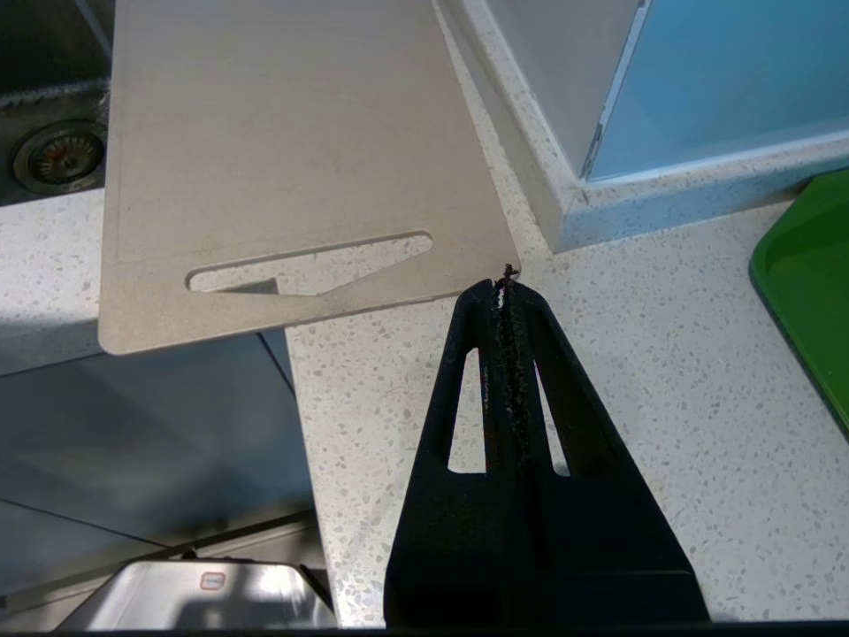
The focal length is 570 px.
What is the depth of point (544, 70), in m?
0.329
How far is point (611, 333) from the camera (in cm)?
34.0
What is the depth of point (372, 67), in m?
0.430
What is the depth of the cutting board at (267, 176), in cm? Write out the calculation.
Actual size ≈ 25.7 cm
Endpoints: (106, 176), (489, 176)
Size in the image = 489 − 106 = 383 px
Depth = focal length × actual size ÷ size in the image = 570 × 25.7 ÷ 383 = 38.2 cm
